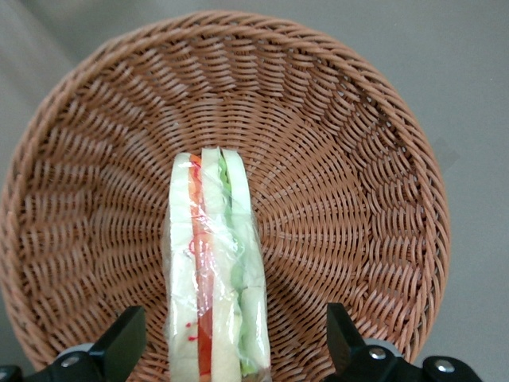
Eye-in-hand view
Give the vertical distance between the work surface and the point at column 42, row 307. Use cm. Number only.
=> 4.5
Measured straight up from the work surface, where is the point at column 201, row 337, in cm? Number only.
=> 11.6
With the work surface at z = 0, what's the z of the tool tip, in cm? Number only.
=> 9.1
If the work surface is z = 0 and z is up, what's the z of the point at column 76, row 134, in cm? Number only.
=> 3.8
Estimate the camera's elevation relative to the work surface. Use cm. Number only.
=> 25.5
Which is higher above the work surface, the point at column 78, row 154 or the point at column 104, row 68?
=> point at column 104, row 68
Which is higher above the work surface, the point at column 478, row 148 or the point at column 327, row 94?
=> point at column 327, row 94
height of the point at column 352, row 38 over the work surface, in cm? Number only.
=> 0.0
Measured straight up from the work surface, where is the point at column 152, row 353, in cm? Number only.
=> 1.7
